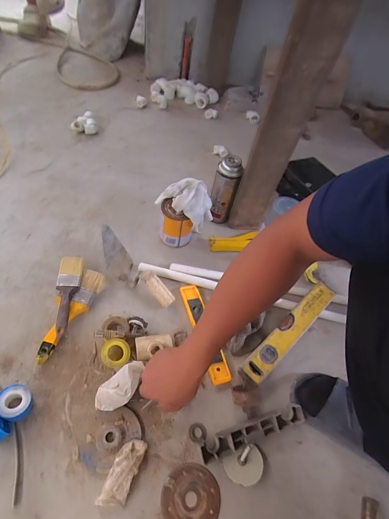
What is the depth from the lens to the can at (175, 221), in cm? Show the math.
Opposite edges: (172, 198), (172, 247)
True span across the view ~ 12.3 cm
Apparent span = 247 - 198 = 49 px
Focal length ~ 280 px
Distance from the camera = focal length * true span / apparent span = 280 * 12.3 / 49 = 70.3 cm
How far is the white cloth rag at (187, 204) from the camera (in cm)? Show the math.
Opposite edges: (166, 188), (211, 220)
True span across the view ~ 13.1 cm
Apparent span = sqrt((211 - 166)**2 + (220 - 188)**2) = 55 px
Distance from the camera = focal length * true span / apparent span = 280 * 13.1 / 55 = 66.7 cm
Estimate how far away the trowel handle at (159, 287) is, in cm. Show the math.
Opposite edges: (143, 271), (171, 305)
True span across the view ~ 9.3 cm
Apparent span = sqrt((171 - 143)**2 + (305 - 271)**2) = 44 px
Distance from the camera = focal length * true span / apparent span = 280 * 9.3 / 44 = 59.2 cm
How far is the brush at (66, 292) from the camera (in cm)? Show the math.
Opposite edges: (77, 257), (57, 339)
True span across the view ~ 17.6 cm
Apparent span = sqrt((77 - 57)**2 + (339 - 257)**2) = 84 px
Distance from the camera = focal length * true span / apparent span = 280 * 17.6 / 84 = 58.7 cm
